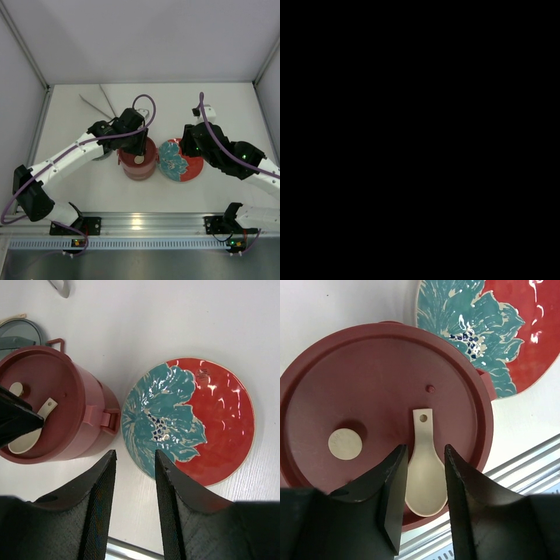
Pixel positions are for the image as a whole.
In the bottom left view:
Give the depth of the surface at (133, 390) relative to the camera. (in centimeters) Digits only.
39.4
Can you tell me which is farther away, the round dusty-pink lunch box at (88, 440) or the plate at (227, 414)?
plate
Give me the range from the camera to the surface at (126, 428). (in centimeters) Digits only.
39.1
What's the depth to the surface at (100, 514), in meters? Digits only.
0.090
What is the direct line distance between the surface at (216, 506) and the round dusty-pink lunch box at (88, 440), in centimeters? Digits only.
25.2
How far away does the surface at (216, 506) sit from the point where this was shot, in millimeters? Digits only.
65
